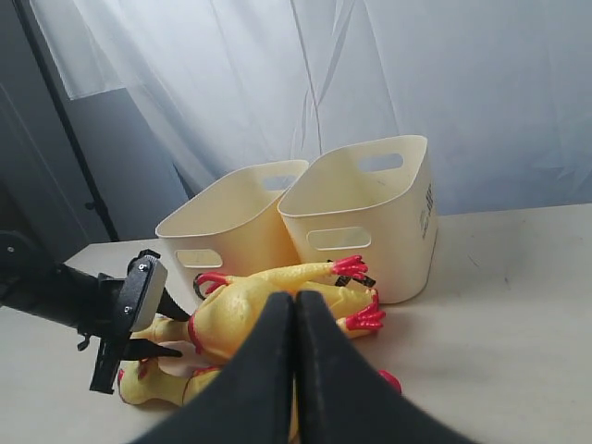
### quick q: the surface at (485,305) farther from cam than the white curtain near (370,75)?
Nope.

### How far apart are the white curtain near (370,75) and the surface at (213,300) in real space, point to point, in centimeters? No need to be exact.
51 cm.

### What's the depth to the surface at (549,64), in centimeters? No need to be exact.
68 cm.

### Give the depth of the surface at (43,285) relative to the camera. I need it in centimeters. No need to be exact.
42 cm.

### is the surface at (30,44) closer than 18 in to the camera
Nope.

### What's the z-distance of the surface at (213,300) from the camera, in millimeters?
496 mm.

